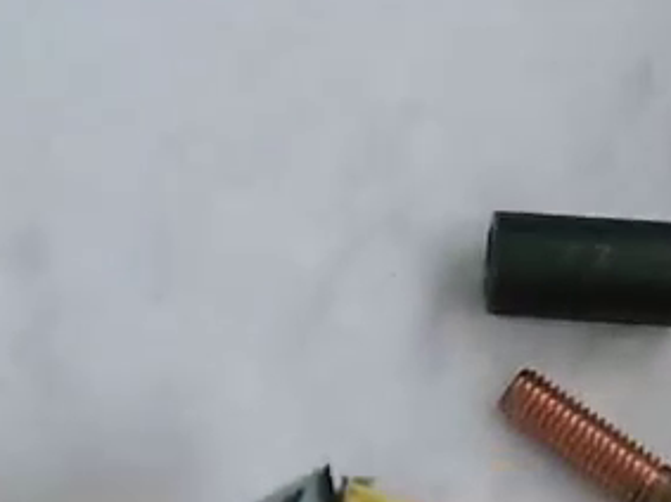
the spot at pixel (567, 140) further than 0.5 meters from cam
(yes/no)
No.
Estimate depth: the spot at pixel (240, 93).
About 0.208 meters.
How far does the camera sit from the spot at pixel (344, 126)?
About 0.203 meters.
how far is the spot at pixel (477, 479) from the spot at pixel (29, 110) in real life
About 0.109 meters.
What distance is there between the spot at pixel (567, 140) and the spot at pixel (129, 103)?
About 0.083 meters.
Which is the more faraway one, the spot at pixel (477, 479) or the spot at pixel (411, 60)?
The spot at pixel (411, 60).
